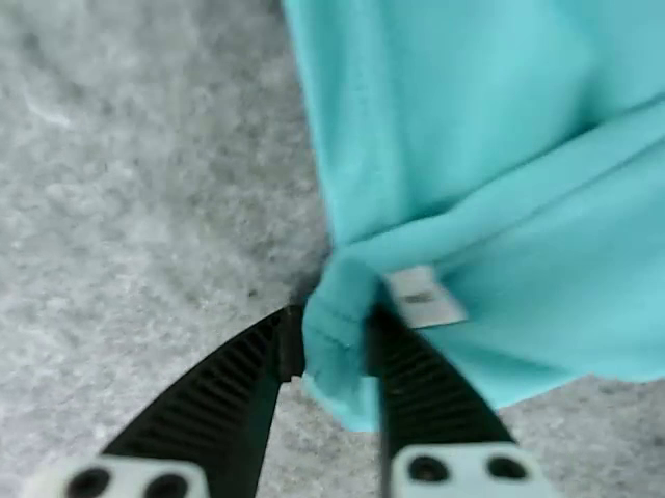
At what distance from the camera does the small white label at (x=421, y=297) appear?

Estimated at 4.2 inches.

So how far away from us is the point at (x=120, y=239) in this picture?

Its depth is about 4.0 inches.

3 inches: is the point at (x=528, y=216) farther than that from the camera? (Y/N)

Y

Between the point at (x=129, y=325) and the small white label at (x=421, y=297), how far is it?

It's about 2.8 inches.

